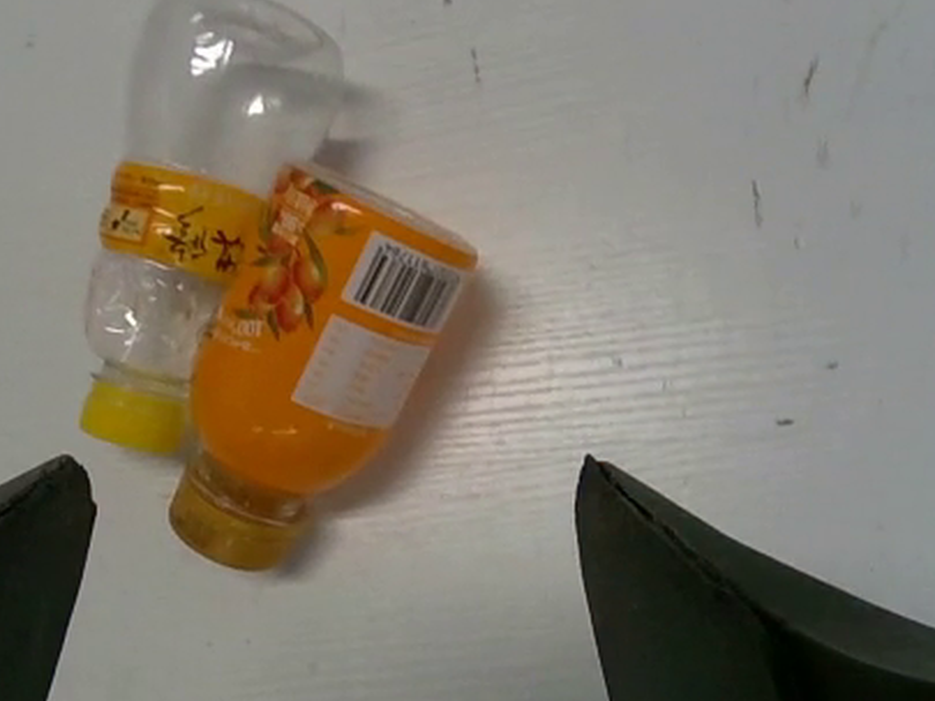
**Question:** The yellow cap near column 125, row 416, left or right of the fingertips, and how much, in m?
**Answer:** Maybe 0.072m to the left.

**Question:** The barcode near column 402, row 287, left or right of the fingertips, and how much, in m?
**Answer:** Maybe 0.014m to the right.

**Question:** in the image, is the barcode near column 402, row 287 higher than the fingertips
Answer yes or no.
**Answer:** Yes.

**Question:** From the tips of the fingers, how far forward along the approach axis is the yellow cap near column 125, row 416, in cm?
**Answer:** Around 9.1cm to go.

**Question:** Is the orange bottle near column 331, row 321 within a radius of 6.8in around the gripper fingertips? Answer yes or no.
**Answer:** Yes.

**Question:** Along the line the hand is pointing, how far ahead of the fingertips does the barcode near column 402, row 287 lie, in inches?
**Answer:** About 3.6in.

